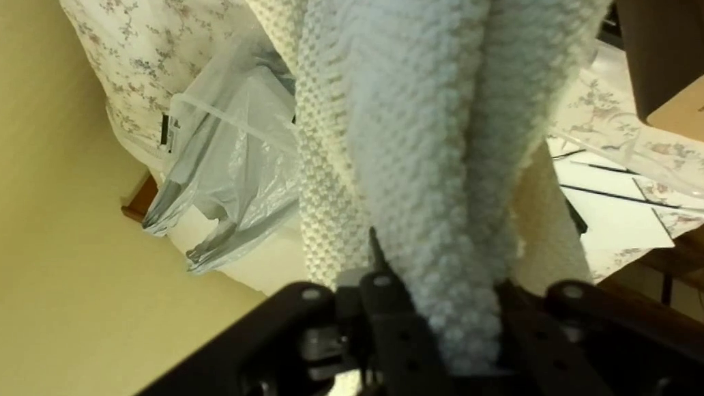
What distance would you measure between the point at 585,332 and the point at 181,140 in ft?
3.400

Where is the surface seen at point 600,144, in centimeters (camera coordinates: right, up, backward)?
(43.3, 9.4, -90.3)

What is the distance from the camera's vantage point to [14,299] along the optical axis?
152.5 centimetres

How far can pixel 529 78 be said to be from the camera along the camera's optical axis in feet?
0.448

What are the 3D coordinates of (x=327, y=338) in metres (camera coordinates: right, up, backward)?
(-0.006, -0.033, -0.118)

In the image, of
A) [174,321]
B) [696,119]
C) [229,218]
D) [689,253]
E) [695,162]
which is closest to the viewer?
[696,119]

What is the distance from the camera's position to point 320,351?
0.119m

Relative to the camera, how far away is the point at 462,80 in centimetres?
13.0

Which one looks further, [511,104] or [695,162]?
[695,162]

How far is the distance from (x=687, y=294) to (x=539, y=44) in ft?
8.278

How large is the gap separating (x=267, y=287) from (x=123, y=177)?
66.5 cm

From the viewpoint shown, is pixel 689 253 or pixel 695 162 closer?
pixel 695 162

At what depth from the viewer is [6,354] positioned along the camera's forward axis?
4.780 feet

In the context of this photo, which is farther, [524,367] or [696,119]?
[696,119]

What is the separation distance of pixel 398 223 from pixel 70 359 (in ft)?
5.571

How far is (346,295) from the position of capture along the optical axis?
0.128 m

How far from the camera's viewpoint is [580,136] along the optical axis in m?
0.908

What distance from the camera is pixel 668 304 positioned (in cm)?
217.4

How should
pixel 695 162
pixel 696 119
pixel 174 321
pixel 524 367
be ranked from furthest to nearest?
pixel 174 321 > pixel 695 162 > pixel 696 119 > pixel 524 367

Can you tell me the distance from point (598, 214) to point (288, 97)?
0.670 m

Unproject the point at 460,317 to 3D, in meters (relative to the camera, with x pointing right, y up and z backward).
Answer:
(0.025, -0.028, -0.119)

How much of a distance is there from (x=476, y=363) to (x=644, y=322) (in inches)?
1.45

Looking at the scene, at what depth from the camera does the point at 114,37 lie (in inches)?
46.55
